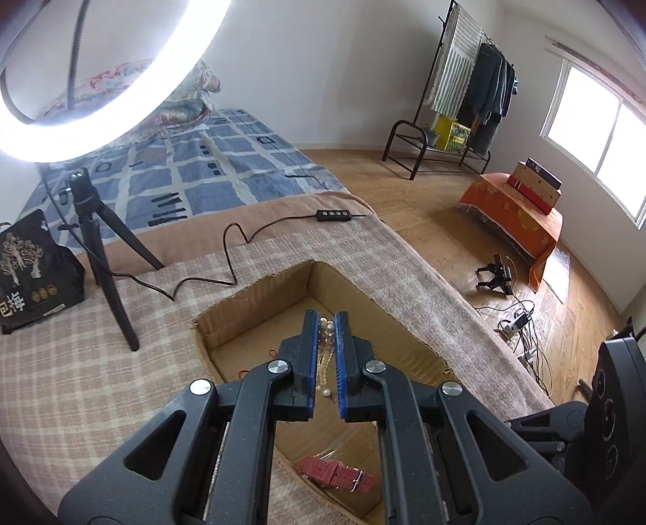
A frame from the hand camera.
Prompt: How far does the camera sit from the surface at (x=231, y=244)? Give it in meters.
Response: 0.37

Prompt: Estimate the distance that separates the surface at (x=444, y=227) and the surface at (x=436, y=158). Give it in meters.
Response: 1.40

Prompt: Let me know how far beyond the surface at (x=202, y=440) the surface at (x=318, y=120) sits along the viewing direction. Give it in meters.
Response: 1.49

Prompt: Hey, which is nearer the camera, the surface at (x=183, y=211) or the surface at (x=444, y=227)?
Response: surface at (x=183, y=211)

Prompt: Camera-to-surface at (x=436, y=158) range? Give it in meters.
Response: 2.25

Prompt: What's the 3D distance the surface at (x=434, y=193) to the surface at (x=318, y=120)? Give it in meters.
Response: 0.95

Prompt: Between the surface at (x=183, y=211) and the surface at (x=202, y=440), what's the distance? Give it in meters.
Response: 0.47

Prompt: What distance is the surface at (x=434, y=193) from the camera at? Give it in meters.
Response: 1.59

